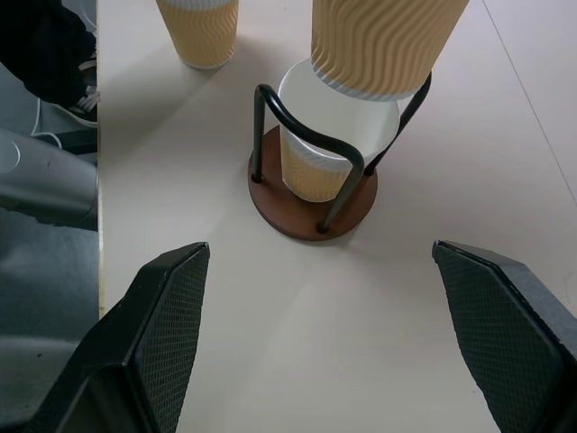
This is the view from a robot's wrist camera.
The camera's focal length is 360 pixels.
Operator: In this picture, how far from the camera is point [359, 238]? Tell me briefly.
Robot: Its depth is about 28 cm.
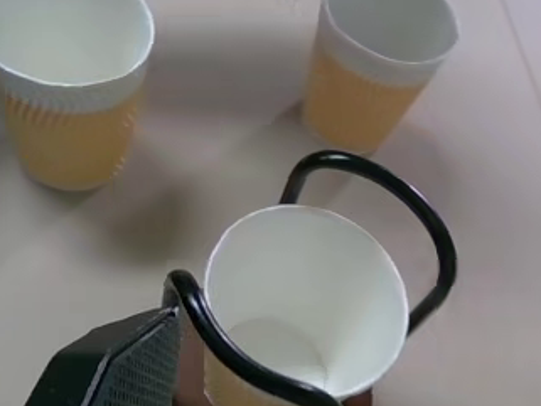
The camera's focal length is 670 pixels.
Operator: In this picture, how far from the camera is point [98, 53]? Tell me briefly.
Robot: Its depth is about 32 cm.
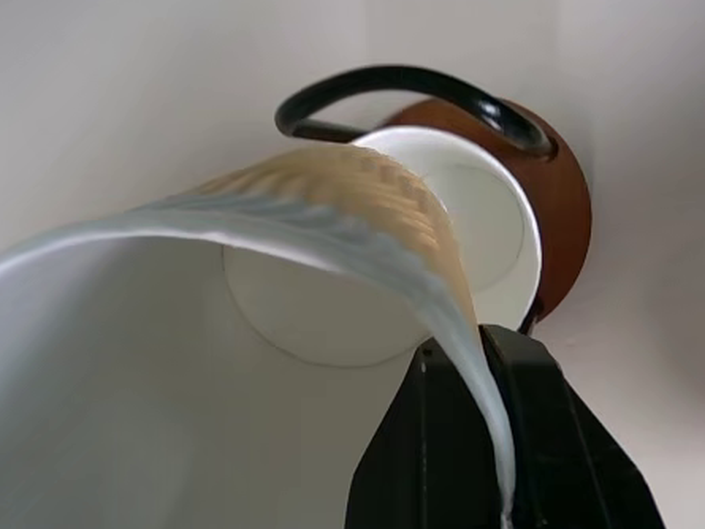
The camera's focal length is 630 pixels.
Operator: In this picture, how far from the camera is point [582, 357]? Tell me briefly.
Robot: Its depth is about 27 cm.
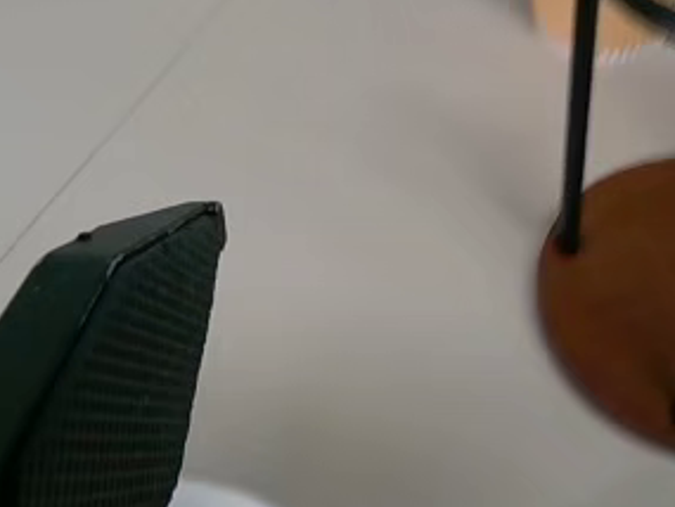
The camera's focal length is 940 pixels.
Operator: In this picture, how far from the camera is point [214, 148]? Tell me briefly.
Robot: Its depth is about 34 cm.
